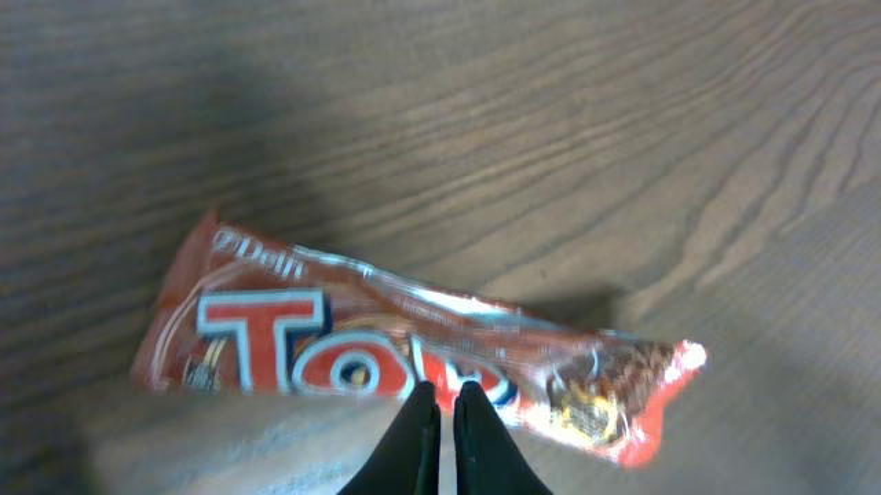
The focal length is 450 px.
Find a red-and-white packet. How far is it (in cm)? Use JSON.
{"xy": [285, 321], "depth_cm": 12.5}
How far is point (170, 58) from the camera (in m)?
0.139
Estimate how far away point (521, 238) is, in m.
0.175
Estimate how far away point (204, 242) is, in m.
0.132
